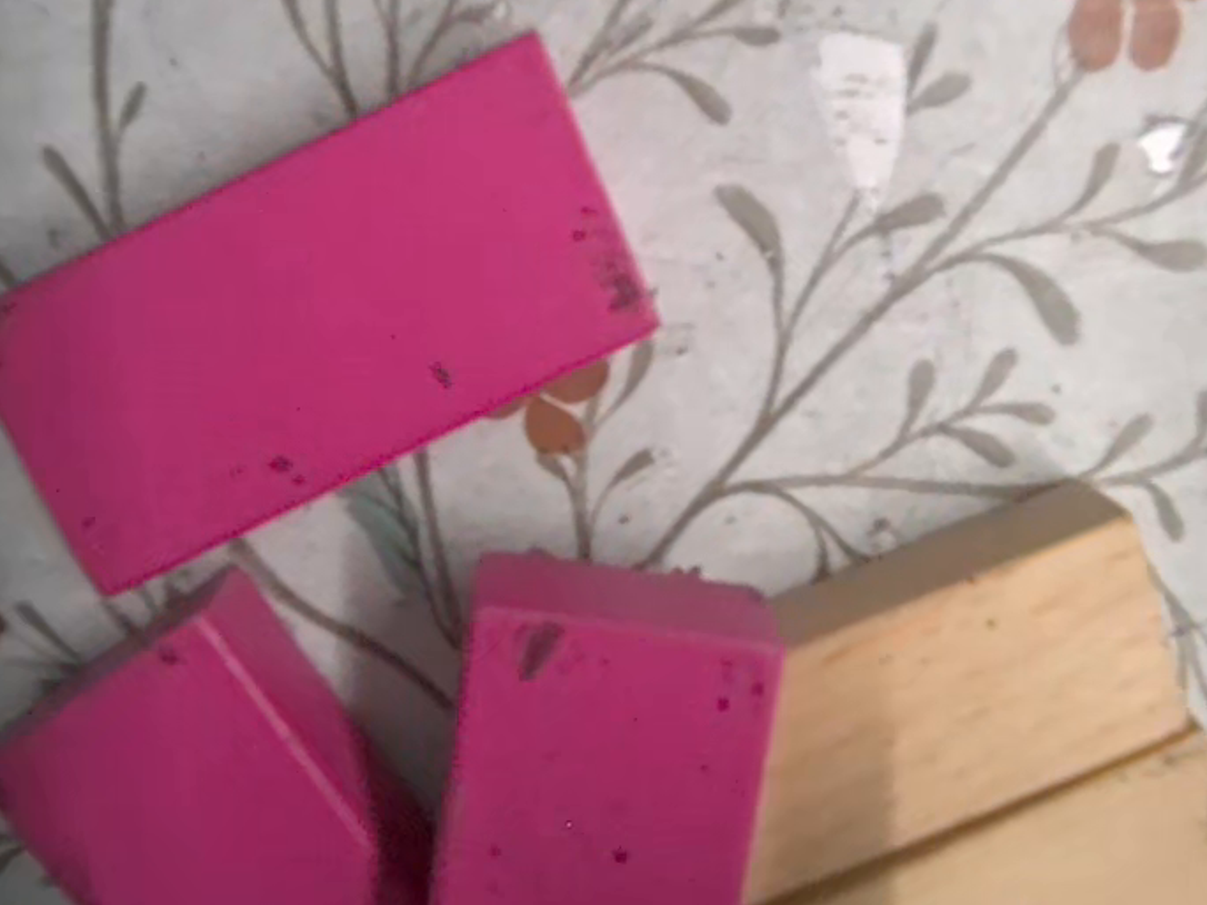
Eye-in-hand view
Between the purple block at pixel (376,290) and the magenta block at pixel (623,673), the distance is 40 millimetres.
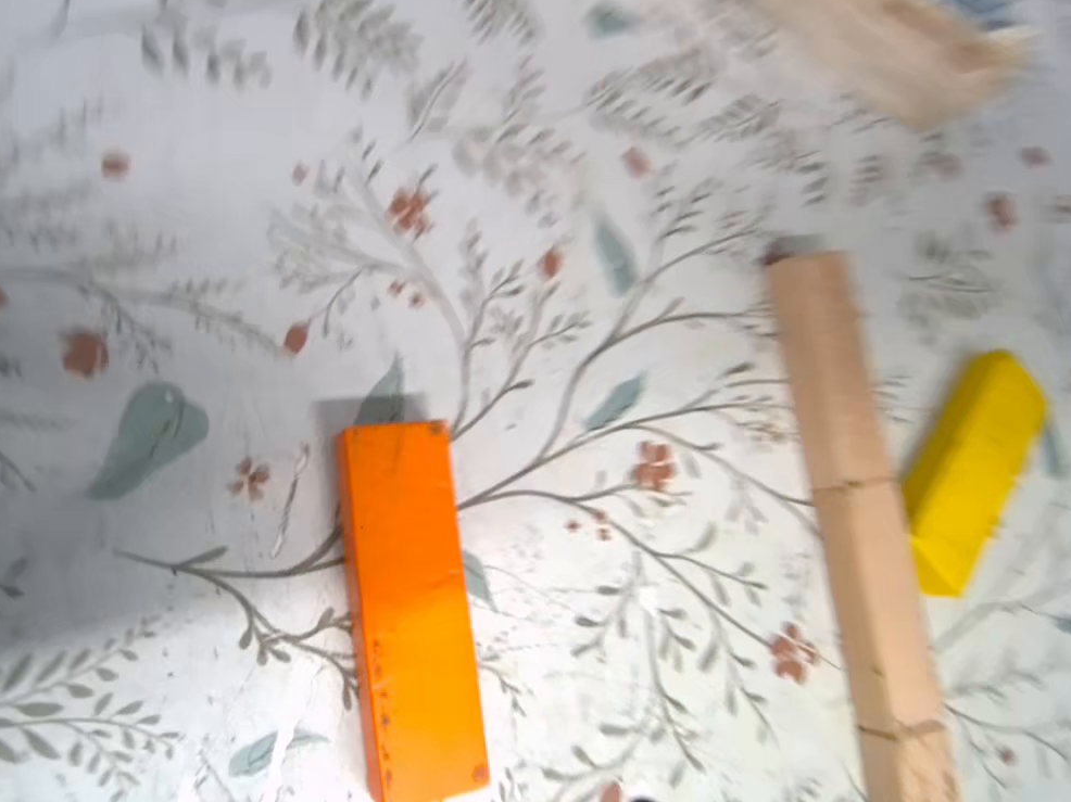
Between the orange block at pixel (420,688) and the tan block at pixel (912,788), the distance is 168 millimetres.
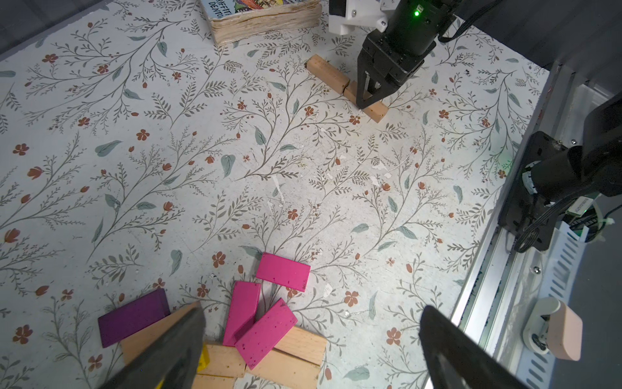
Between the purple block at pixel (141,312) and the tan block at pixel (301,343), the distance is 171 millimetres.
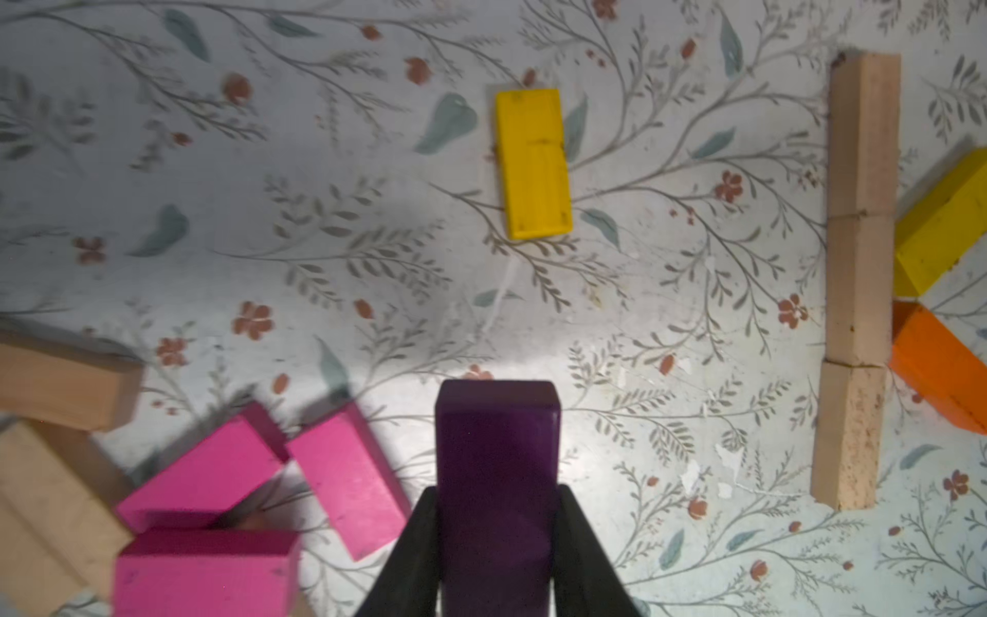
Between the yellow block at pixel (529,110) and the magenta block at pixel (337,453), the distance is 162 millimetres.
